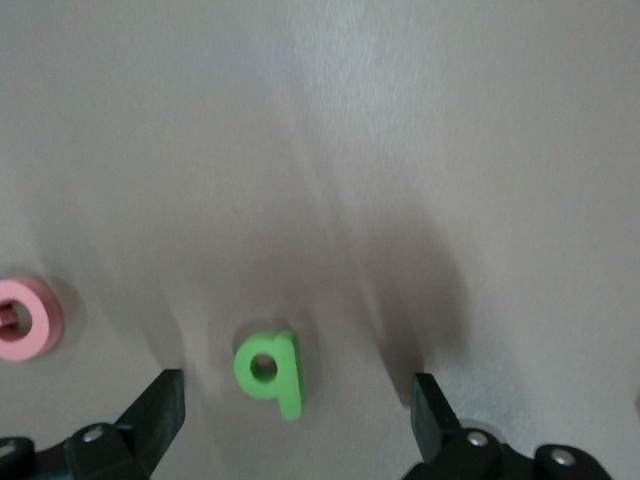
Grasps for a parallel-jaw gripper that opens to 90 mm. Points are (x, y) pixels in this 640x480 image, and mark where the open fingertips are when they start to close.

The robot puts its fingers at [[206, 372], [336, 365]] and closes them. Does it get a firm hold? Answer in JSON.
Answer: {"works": true}

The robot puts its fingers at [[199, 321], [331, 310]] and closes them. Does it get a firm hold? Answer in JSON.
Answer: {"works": false, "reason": "slips"}

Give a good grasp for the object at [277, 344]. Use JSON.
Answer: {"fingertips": [[211, 374], [331, 370]]}

